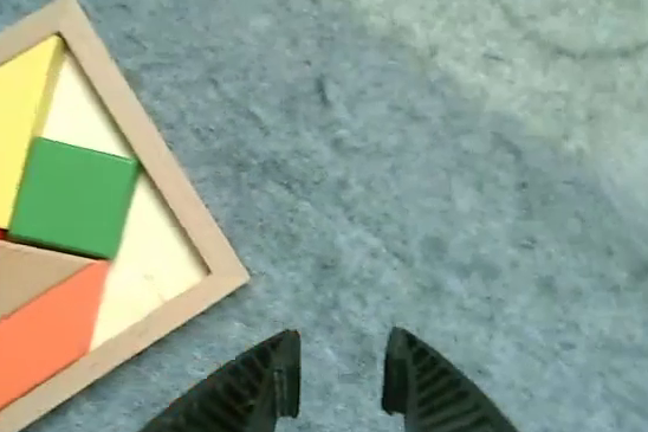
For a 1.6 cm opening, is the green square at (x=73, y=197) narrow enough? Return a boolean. false
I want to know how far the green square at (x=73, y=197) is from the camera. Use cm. 18.6 cm
